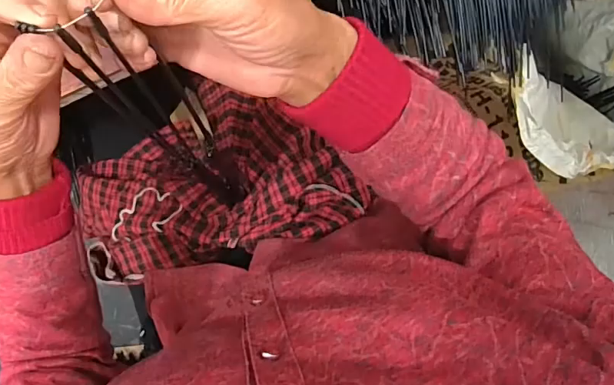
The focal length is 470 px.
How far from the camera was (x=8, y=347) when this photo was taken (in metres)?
0.301

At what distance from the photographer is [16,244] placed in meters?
0.258

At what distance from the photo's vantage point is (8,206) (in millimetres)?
241

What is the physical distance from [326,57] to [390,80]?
0.178ft

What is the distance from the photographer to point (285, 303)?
0.335 metres

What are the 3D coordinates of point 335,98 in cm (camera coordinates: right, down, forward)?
(1.6, -5.1, 26.1)

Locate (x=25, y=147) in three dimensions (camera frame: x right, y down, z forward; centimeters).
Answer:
(-14.3, -1.9, 21.1)

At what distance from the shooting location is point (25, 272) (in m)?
0.273

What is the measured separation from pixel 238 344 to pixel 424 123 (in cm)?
18.3

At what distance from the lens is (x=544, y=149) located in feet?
1.550

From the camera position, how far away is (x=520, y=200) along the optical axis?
1.017ft

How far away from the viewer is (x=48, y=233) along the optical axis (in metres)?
0.274

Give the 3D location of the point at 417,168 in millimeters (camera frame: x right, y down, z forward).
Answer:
(77, -13, 320)

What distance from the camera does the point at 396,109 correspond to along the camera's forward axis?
0.939 feet

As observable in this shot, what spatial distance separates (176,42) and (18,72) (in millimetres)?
94
